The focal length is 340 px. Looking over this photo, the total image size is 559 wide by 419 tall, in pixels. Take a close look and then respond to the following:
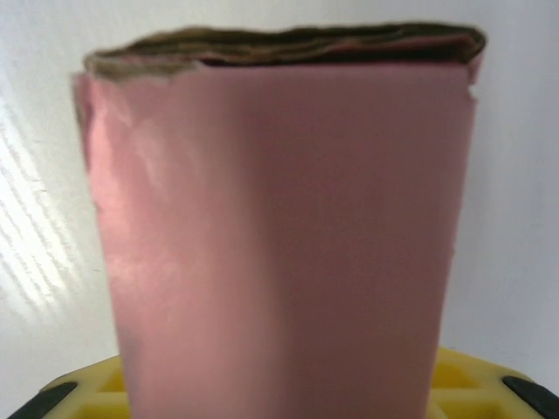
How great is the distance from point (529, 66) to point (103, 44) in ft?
0.62

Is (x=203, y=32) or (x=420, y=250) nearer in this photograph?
(x=420, y=250)

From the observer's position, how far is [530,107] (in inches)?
6.87

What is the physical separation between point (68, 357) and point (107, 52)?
4.89 inches

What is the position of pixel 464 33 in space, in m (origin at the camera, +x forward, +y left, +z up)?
(0.149, -0.081, 0.078)

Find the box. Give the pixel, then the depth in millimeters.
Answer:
(279,243), 50 millimeters

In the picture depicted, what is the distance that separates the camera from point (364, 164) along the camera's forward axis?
49 mm

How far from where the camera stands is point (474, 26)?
0.15m

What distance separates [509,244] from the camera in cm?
20.5

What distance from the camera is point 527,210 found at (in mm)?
199

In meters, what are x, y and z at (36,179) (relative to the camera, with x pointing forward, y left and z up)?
(0.120, 0.087, 0.011)

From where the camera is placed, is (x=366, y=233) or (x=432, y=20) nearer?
(x=366, y=233)

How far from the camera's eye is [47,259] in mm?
130

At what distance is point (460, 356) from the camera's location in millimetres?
72

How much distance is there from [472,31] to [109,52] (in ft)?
0.49

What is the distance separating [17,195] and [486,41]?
7.91 inches

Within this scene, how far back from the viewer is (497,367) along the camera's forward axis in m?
0.07

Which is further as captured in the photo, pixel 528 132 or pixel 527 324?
pixel 527 324
